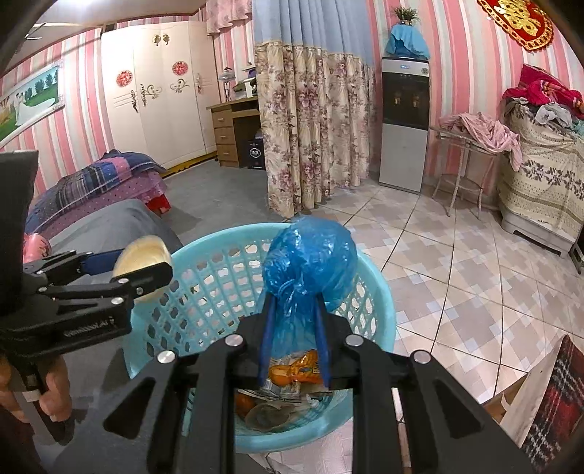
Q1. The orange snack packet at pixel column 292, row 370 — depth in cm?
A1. 30.2 centimeters

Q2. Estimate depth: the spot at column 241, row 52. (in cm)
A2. 202.1 centimeters

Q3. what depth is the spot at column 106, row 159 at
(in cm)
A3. 115.6 centimeters

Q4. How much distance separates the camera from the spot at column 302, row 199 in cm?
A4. 124.2 centimeters

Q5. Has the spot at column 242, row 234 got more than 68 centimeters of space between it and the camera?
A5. No

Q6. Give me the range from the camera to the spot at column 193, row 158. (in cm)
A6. 265.8 centimeters

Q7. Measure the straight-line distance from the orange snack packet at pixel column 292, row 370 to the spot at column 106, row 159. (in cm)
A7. 180.2 centimeters

